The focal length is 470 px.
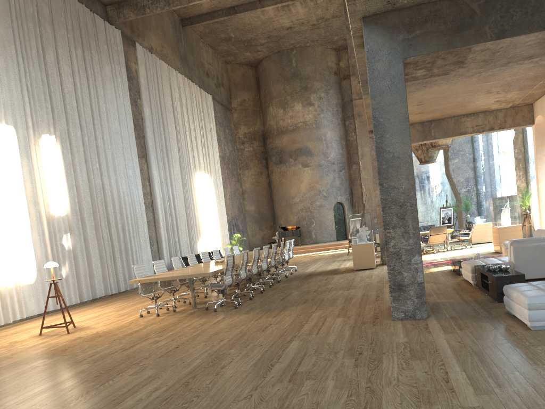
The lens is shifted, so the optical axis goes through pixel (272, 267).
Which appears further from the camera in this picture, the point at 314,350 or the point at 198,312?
the point at 198,312

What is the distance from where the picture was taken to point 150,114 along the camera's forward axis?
1734 centimetres

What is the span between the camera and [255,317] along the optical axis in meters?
7.56

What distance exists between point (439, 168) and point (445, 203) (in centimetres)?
202

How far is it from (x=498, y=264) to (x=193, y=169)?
15.6 meters

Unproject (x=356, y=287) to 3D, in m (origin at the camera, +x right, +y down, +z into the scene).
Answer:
(1.73, 0.41, 9.57)

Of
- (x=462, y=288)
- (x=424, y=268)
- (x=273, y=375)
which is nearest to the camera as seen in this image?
(x=273, y=375)

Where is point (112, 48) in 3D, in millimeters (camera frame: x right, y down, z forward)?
(-5221, -7123, 15217)

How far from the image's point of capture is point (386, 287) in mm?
9087

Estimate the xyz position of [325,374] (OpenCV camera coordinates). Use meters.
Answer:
(0.49, 0.97, 4.26)

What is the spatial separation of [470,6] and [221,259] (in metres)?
8.79

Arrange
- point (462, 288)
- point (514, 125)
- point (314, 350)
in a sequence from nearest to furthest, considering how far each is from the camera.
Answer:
point (314, 350)
point (462, 288)
point (514, 125)

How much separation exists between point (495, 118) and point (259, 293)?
801 cm

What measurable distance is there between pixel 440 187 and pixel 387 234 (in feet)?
72.7

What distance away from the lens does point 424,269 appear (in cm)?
1126

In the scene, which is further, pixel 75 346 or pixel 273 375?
pixel 75 346

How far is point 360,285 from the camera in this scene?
32.5 ft

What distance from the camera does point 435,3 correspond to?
18.5 feet

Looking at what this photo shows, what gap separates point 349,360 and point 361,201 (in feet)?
81.8

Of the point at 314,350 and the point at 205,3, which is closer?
the point at 314,350

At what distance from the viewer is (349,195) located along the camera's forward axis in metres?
28.2

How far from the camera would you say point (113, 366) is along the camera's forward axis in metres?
5.50

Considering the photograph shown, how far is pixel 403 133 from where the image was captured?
585cm
